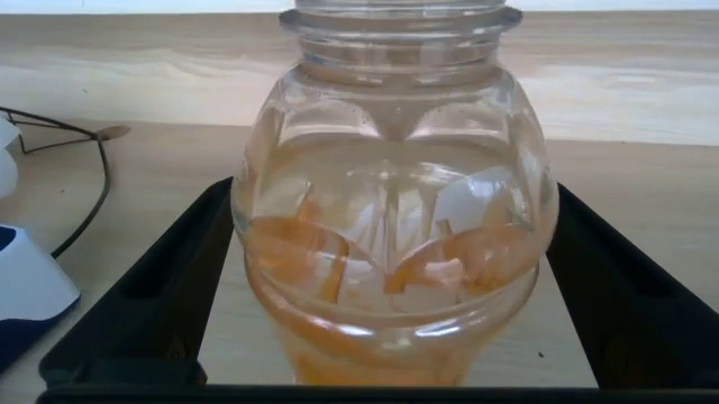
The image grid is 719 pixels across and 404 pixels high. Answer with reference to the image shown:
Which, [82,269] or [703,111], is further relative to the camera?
[703,111]

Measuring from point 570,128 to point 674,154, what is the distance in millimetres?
110

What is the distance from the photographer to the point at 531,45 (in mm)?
378

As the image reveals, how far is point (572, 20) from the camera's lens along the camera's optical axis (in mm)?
356

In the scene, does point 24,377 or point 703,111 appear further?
point 703,111

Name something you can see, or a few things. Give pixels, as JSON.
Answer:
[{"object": "bottle", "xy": [393, 258]}]

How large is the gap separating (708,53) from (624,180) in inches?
5.71

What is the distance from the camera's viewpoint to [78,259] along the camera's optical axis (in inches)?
11.99

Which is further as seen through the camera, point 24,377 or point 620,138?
point 620,138

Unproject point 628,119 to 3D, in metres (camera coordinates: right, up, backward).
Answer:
(0.306, 0.094, -0.408)

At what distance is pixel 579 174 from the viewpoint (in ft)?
1.236

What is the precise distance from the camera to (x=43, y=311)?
23.5 centimetres

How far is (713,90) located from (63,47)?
76.8 centimetres

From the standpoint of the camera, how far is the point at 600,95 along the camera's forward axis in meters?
0.398

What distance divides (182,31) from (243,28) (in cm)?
8.0

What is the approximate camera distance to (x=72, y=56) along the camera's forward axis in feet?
1.608

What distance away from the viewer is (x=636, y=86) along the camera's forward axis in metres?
0.386

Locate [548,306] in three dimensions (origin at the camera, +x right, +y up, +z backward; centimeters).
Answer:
(13.3, -7.2, -25.2)
